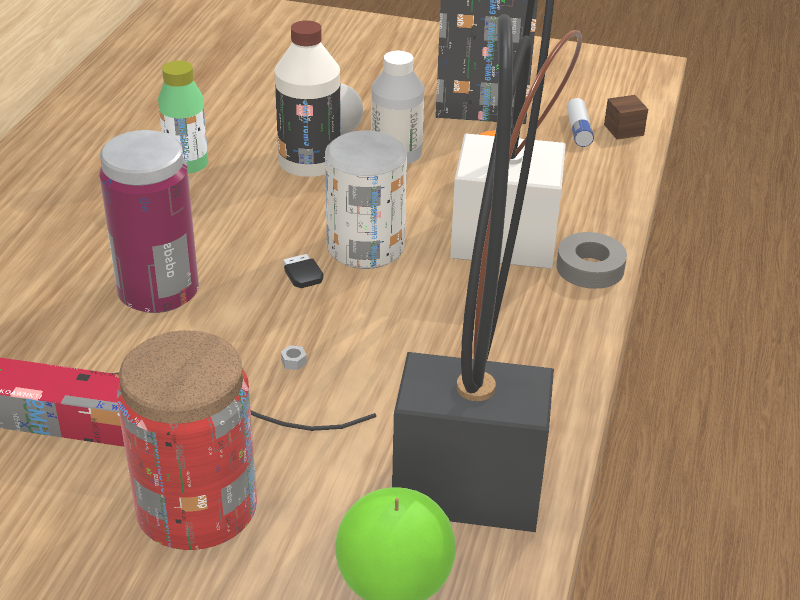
Operator: need width of the block at (626,117)
Robot: 46 mm
Operator: Does the jar at (188,439) measure less than 200 mm from side to side? (Y/N)
Robot: Y
Operator: How much jaw opening does the bottle at (306,101) require?
Robot: 63 mm
Operator: What is the longest dimension of the jar at (188,439)?
Robot: 156 mm
